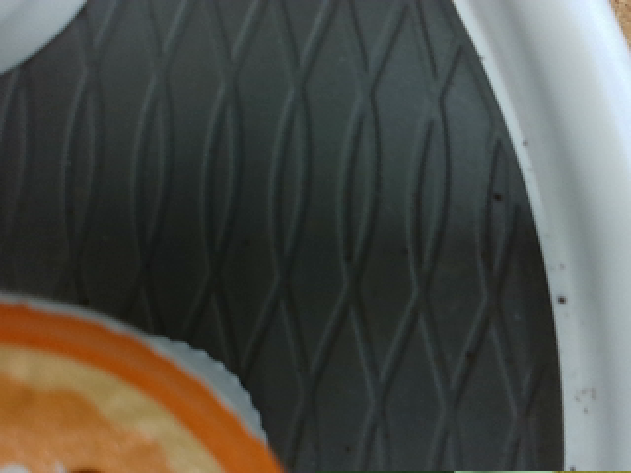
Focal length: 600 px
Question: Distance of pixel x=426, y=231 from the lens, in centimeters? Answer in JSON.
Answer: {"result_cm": 8.7}

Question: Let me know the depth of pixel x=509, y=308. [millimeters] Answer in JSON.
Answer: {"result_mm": 86}

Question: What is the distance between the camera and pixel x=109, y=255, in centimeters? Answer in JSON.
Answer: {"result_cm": 8.7}

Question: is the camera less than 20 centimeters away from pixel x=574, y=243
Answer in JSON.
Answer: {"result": true}

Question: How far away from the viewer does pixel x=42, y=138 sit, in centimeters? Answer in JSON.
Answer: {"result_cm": 8.7}

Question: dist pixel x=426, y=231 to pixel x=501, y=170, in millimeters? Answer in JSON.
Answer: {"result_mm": 14}

